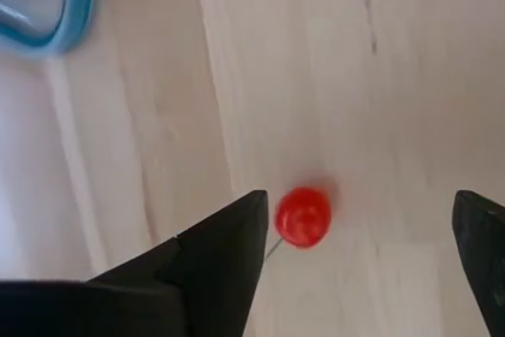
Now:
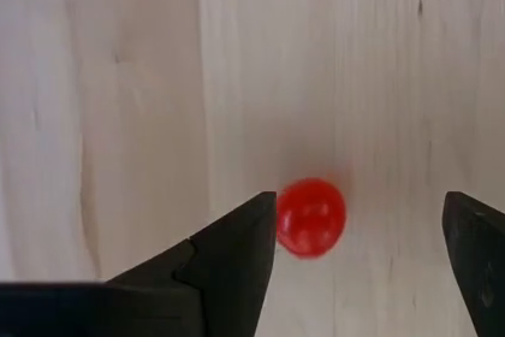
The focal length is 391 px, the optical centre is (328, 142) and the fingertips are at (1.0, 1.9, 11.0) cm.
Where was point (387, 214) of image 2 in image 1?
[368, 211]
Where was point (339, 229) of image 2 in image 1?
[325, 225]
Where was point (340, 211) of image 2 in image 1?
[325, 211]
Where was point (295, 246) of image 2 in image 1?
[293, 238]
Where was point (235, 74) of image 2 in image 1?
[243, 112]
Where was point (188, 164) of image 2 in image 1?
[215, 179]
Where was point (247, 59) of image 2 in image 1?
[250, 100]
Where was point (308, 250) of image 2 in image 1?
[304, 242]
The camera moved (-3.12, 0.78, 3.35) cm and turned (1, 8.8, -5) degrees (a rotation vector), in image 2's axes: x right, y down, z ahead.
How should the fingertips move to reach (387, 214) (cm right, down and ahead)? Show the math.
Same point in image 1: (368, 211)
Lens distortion: small
With the camera's turn undone = (368, 211) rotated by (-1, -8.8, 5) degrees = (301, 218)
Shift in x = 301 - 387 = -86 px
Pixels from centre = 301 - 328 = -27 px
Depth = (focal length * move right - pixels from centre * move ahead) / shift = (391 * (-3.12) - (-27) * 3.35) / (-86) = (-1219.92 - (-90.45)) / (-86) = -1129.47 / (-86) = 13.1 cm
Right of the camera = (x - centre x) * depth / focal length = (387 - 328) * 13.1 / 391 = 2.0 cm
Down from the camera = (y - centre y) * depth / focal length = (214 - 142) * 13.1 / 391 = 2.4 cm
Offset = (right, down, depth) - fingertips = (2.0, 2.4, 13.1) - (1.0, 1.9, 11.0) = (1.0, 0.5, 2.1) cm
Between the fingers? no
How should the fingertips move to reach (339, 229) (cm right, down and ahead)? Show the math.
Same point in image 1: (325, 225)
Lens distortion: small
With the camera's turn undone = (325, 225) rotated by (-1, -8.8, 5) degrees = (257, 230)
Shift in x = 257 - 339 = -82 px
Pixels from centre = 257 - 328 = -71 px
Depth = (focal length * move right - pixels from centre * move ahead) / shift = (391 * (-3.12) - (-71) * 3.35) / (-82) = (-1219.92 - (-237.85)) / (-82) = -982.07 / (-82) = 12.0 cm
Right of the camera = (x - centre x) * depth / focal length = (339 - 328) * 12.0 / 391 = 0.3 cm
Down from the camera = (y - centre y) * depth / focal length = (229 - 142) * 12.0 / 391 = 2.7 cm
Offset = (right, down, depth) - fingertips = (0.3, 2.7, 12.0) - (1.0, 1.9, 11.0) = (-0.7, 0.8, 1.0) cm
Between the fingers? maybe
